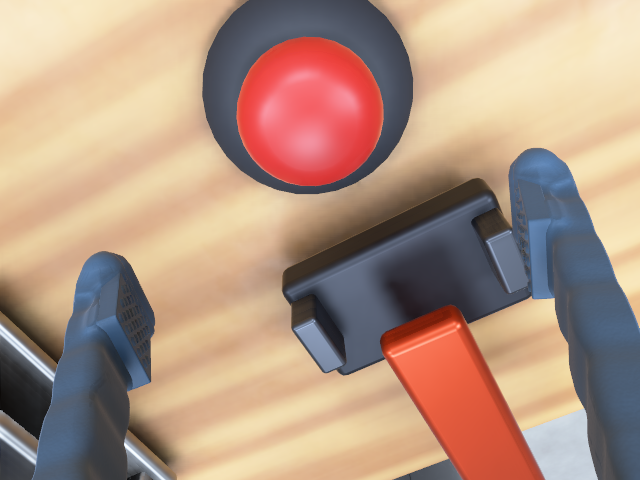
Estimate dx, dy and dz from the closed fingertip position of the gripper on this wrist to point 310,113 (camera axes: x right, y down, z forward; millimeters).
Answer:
(-4, -55, 50)

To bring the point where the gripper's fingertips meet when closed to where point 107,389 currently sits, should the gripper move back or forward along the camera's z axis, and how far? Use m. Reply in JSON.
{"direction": "back", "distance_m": 0.049}

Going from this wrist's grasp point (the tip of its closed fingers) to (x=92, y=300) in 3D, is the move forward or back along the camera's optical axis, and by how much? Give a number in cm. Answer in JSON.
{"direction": "back", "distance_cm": 2.1}

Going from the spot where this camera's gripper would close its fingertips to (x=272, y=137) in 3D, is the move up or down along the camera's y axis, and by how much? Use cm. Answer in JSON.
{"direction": "up", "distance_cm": 4.6}

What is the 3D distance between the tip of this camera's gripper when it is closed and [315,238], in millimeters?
147

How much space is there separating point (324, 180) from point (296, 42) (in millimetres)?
62

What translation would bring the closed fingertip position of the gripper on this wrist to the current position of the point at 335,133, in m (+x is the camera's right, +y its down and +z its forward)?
(0.007, -0.048, 0.055)

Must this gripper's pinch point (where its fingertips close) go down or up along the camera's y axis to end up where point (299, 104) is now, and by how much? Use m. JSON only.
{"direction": "up", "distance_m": 0.059}

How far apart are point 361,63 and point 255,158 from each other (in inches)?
2.52

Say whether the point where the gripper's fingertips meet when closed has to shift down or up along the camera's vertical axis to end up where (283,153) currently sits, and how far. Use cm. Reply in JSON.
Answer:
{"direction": "up", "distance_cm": 3.9}

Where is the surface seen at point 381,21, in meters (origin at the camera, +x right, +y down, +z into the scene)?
(0.029, -0.105, 0.250)

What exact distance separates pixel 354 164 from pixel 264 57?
0.203 ft

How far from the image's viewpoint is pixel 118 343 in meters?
0.145

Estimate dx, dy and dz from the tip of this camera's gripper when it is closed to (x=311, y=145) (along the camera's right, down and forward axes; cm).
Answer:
(-0.4, -4.3, 5.7)

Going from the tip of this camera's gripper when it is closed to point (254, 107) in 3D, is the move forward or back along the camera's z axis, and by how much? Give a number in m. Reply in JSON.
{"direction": "forward", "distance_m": 0.051}

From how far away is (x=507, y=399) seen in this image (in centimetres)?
40.1

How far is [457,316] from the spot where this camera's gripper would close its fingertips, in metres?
0.111

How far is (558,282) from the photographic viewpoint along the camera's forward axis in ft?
0.391

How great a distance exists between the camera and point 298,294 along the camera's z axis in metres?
0.297

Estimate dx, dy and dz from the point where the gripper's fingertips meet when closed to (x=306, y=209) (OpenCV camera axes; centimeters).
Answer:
(-0.8, -1.9, 13.7)
